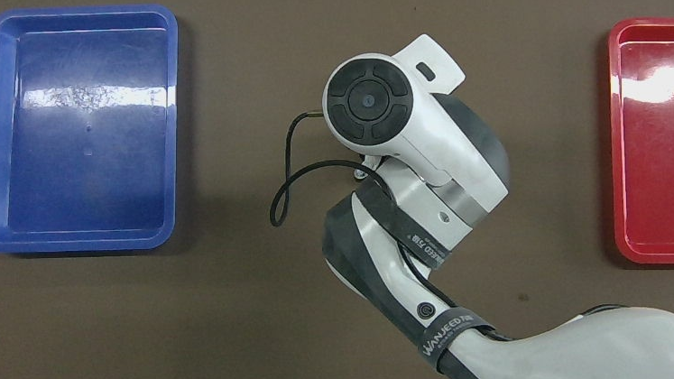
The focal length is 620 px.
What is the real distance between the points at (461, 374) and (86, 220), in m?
0.630
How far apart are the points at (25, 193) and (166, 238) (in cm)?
21.4
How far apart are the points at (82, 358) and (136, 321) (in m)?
0.083
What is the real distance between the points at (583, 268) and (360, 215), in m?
0.449
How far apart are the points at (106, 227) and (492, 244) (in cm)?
52.6
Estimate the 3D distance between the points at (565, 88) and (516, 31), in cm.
10.7
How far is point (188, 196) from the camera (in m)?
0.848
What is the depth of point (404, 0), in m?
0.884
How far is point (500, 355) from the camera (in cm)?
43.0
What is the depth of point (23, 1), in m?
0.884
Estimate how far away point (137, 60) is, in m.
0.875
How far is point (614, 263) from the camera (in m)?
0.840
